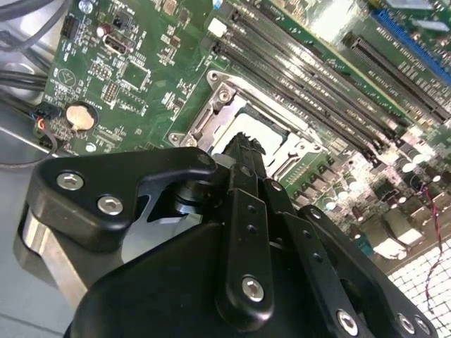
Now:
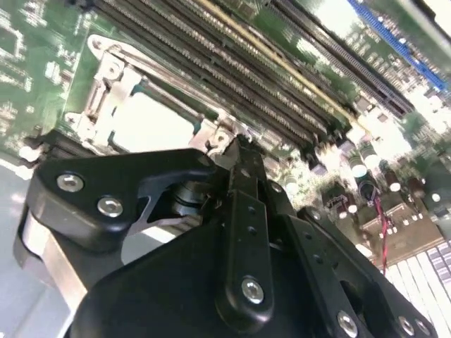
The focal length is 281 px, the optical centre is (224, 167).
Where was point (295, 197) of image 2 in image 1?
[351, 194]
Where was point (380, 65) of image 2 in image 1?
[425, 87]
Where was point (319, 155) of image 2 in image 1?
[381, 157]
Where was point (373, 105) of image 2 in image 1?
[419, 116]
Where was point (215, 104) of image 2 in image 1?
[299, 120]
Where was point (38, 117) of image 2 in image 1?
[143, 137]
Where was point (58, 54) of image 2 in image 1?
[177, 86]
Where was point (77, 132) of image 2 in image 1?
hidden
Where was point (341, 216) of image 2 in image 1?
[392, 207]
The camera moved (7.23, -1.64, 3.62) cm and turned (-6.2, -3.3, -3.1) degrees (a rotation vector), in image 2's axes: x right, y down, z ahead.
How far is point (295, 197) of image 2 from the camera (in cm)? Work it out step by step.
Same point in image 1: (351, 194)
Lens distortion: small
With the camera's turn undone = (351, 194) rotated by (6.2, 3.3, 3.1) degrees = (369, 171)
Shift in x = 369 - 295 = 74 px
Pixels from centre = 369 - 224 = 145 px
Depth = (focal length · move right - pixels from centre · move ahead) / shift = (281 · 7.23 - 145 · 3.62) / 74 = (2031.63 - 524.9) / 74 = 1506.73 / 74 = 20.4 cm
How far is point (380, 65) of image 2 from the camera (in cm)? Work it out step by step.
Same point in image 1: (425, 87)
Lens distortion: small
With the camera's turn undone = (425, 87) rotated by (6.2, 3.3, 3.1) degrees = (464, 61)
Shift in x = 464 - 380 = 84 px
Pixels from centre = 464 - 224 = 240 px
Depth = (focal length · move right - pixels from centre · move ahead) / shift = (281 · 7.23 - 240 · 3.62) / 84 = (2031.63 - 868.8) / 84 = 1162.83 / 84 = 13.8 cm
